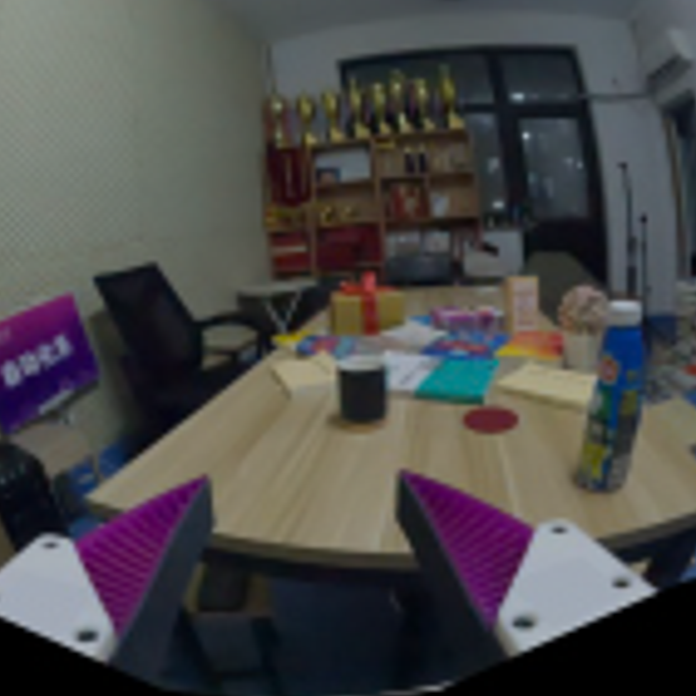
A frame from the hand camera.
| the surface at [22, 412] distance from the surface at [565, 51] | 4.76 meters |
| est. distance the surface at [318, 120] to the surface at [17, 283] | 2.89 meters |
| the surface at [446, 264] distance from lens | 2.61 meters |
